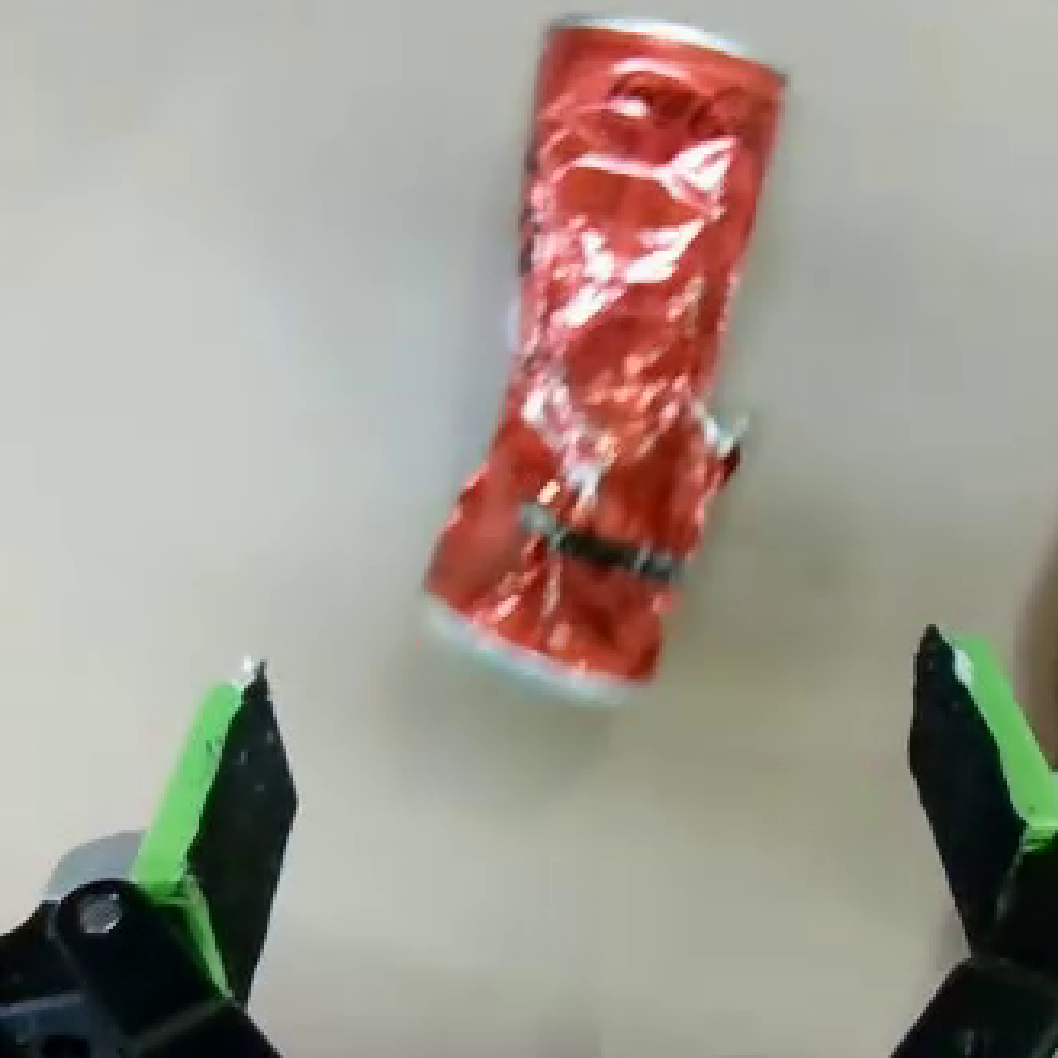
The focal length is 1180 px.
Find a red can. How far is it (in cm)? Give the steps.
Location: (567, 538)
Edge pixels: (547, 679), (689, 32)
Span in the image = √((689 - 547)² + (679 - 32)²) = 662 px
True span ≈ 12.4 cm
Depth = focal length × true span / span in the image = 1180 × 12.4 / 662 = 22.1 cm
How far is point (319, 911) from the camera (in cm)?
26.7
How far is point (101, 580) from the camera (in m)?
0.266
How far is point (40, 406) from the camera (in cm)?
26.5
